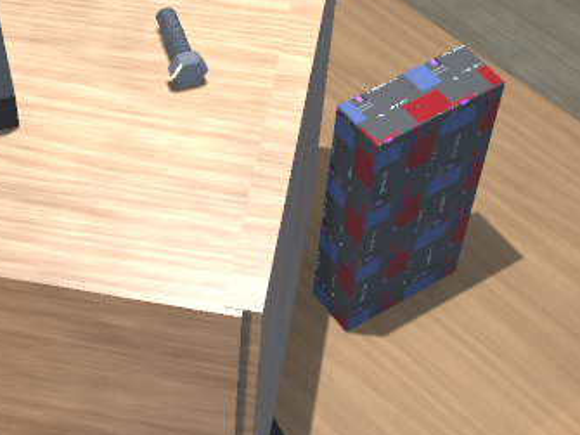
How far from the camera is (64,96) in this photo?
0.619m

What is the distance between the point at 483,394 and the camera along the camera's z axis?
0.878 meters

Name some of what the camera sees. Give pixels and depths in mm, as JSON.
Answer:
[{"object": "bolt", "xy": [180, 51], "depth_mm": 624}]

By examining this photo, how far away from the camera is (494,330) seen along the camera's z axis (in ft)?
2.986

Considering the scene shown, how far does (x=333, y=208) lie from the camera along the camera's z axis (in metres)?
0.837
